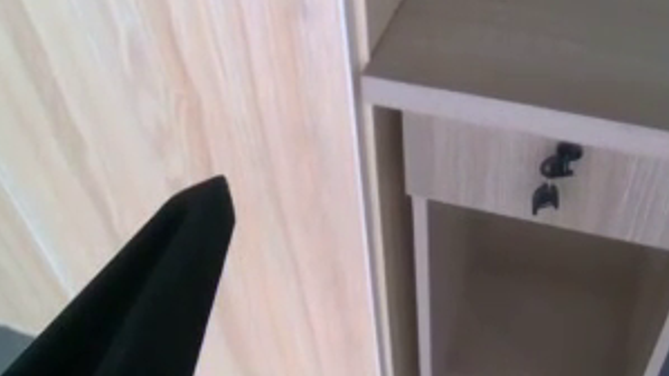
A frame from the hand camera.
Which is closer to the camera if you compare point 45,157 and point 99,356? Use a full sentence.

Of point 45,157 and point 99,356, the lower depth value goes to point 99,356.

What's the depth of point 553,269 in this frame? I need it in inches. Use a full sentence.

From where the picture was taken, point 553,269 is about 38.3 inches away.

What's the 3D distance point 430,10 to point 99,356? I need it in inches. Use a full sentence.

The actual distance between point 430,10 and point 99,356 is close to 20.8 inches.

